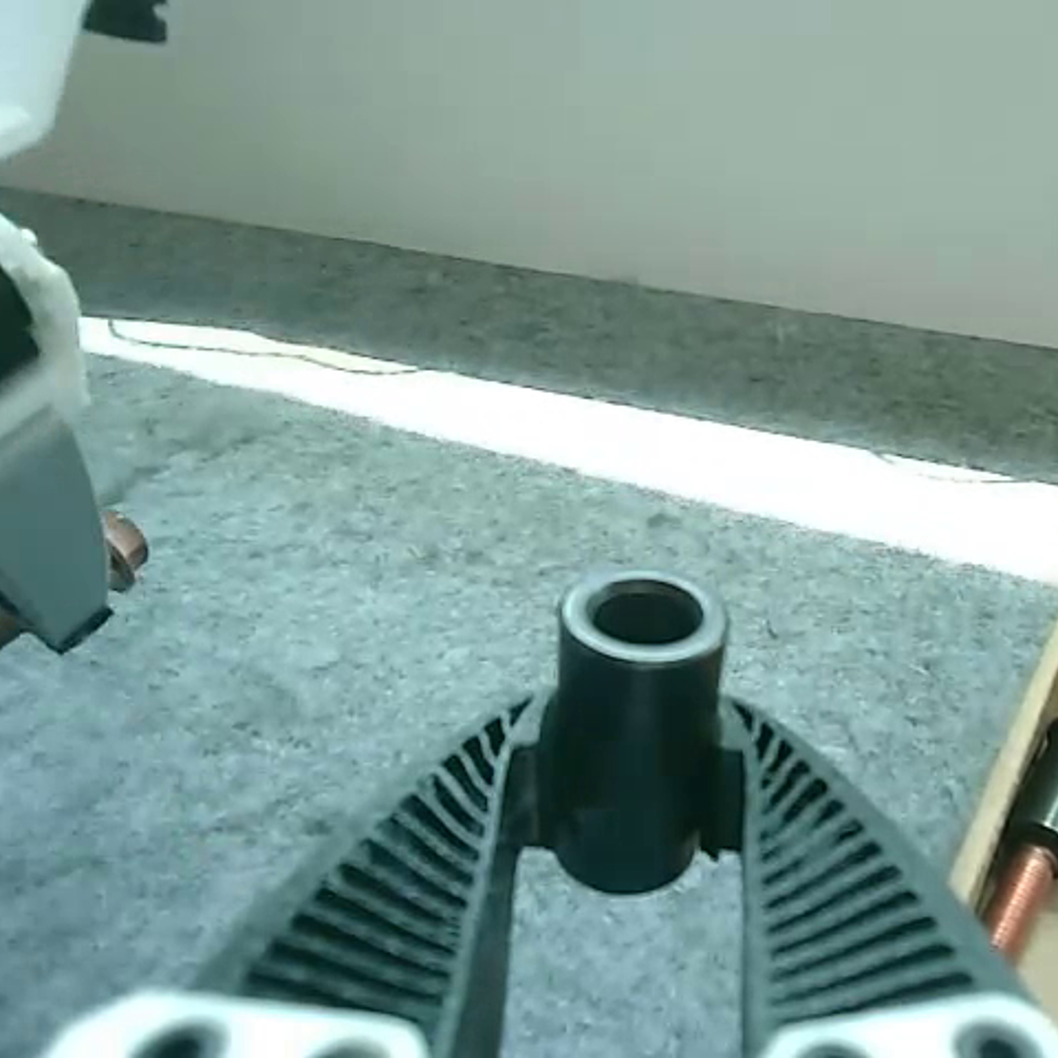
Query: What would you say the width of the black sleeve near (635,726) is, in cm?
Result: 1.9 centimetres
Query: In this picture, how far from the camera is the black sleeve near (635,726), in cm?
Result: 11.0 centimetres
